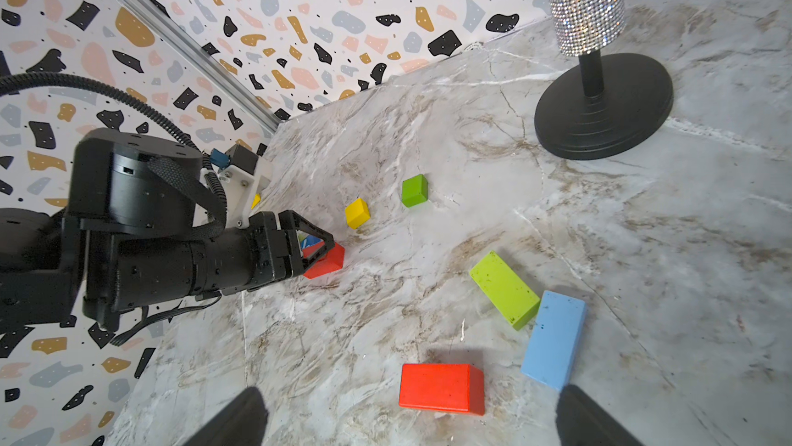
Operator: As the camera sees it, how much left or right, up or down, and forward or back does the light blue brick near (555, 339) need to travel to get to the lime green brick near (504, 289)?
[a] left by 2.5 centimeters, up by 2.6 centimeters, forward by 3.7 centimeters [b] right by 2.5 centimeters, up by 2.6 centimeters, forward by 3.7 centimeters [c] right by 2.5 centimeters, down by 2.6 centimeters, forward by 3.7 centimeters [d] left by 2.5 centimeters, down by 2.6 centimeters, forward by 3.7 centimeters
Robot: [a] left by 2.5 centimeters, up by 2.6 centimeters, forward by 3.7 centimeters
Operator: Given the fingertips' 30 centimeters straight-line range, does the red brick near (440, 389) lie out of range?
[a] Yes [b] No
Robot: [b] No
